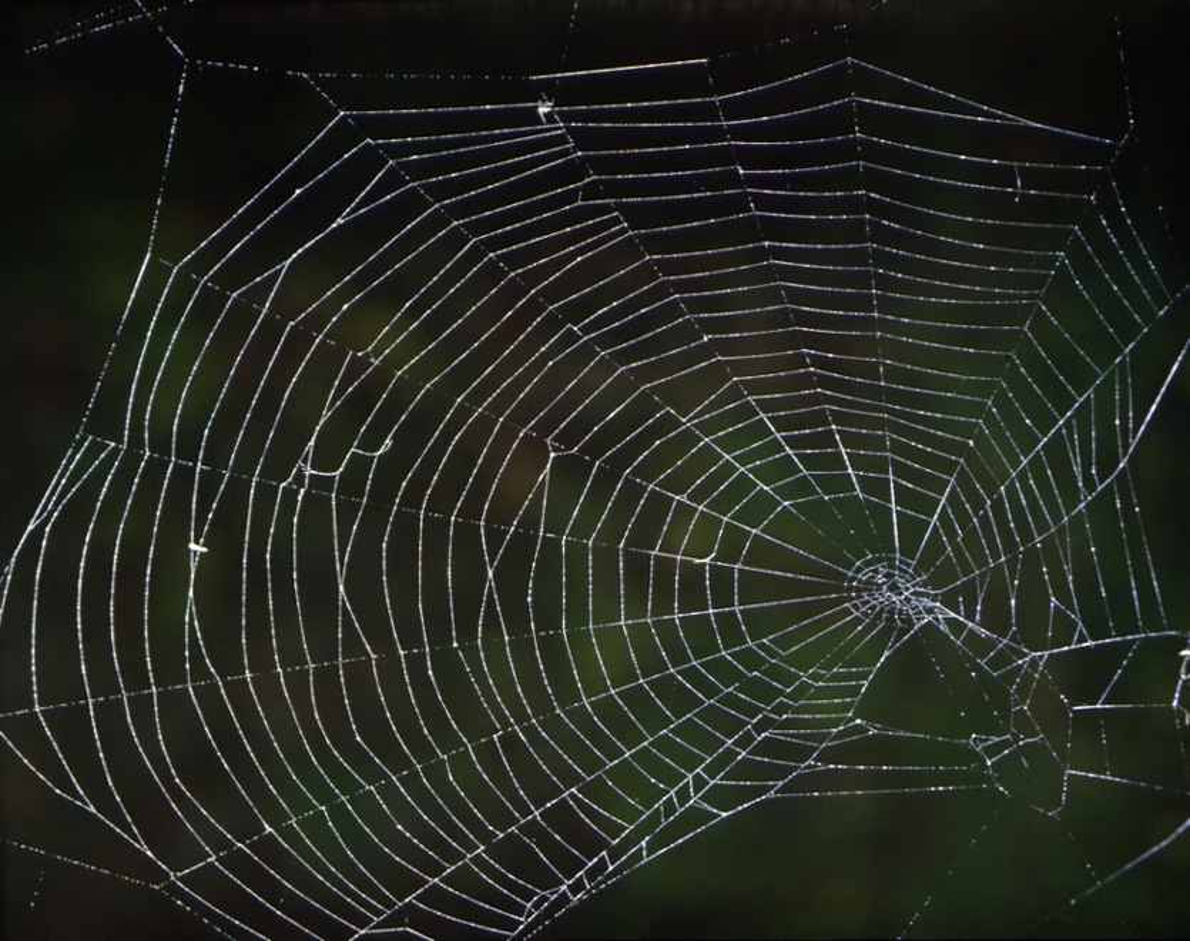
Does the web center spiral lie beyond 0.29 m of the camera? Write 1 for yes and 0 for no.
1
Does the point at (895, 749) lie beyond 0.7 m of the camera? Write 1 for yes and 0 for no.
0
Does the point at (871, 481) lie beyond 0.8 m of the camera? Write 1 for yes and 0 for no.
0
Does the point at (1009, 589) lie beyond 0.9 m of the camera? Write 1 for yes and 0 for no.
0
